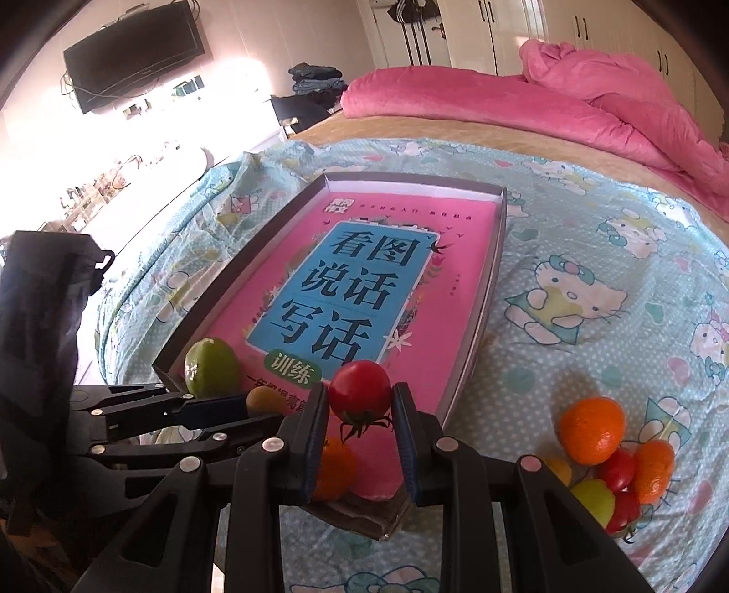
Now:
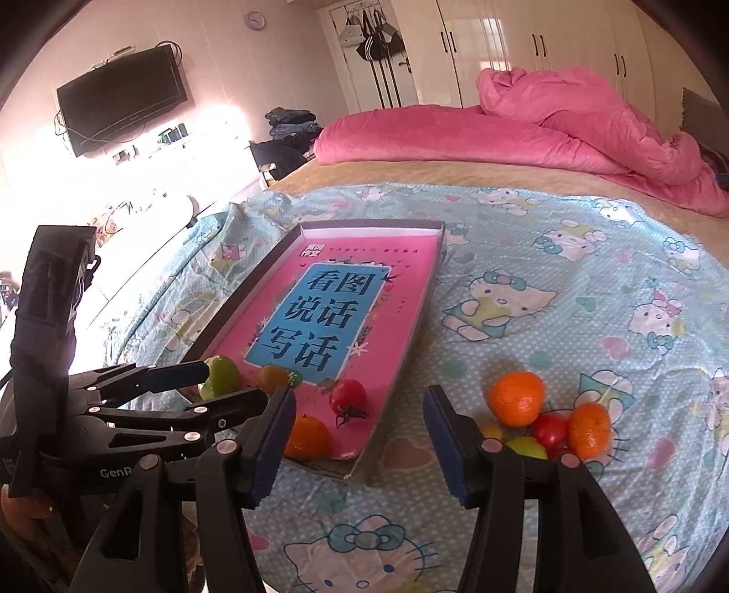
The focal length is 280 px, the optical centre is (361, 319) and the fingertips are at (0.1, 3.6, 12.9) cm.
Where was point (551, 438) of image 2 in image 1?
[620, 482]
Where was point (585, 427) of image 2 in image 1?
[655, 471]
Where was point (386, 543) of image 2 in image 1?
out of view
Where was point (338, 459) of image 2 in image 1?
[367, 499]
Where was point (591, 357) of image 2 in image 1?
[658, 380]
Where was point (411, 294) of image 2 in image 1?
[467, 272]
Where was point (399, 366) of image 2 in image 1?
[458, 371]
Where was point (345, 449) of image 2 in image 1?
[376, 488]
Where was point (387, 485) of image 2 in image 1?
[427, 530]
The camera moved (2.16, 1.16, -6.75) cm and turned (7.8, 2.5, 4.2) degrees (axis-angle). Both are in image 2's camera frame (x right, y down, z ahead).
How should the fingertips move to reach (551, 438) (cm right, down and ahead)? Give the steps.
Same point in image 1: (620, 482)
Lens distortion: too large to triangulate
Depth ~ 14.6 cm
Right of the camera ~ 13.0 cm
Down from the camera ~ 8.1 cm
From the fingertips = (right, down, depth) - fingertips = (13.0, 8.1, 14.6) - (0.1, 3.6, 12.9) = (12.9, 4.5, 1.7) cm
Between the fingers? no
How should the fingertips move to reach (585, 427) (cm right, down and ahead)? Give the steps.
Same point in image 1: (655, 471)
Lens distortion: too large to triangulate
Depth ~ 13.6 cm
Right of the camera ~ 15.5 cm
Down from the camera ~ 7.4 cm
From the fingertips = (right, down, depth) - fingertips = (15.5, 7.4, 13.6) - (0.1, 3.6, 12.9) = (15.4, 3.8, 0.7) cm
Between the fingers? no
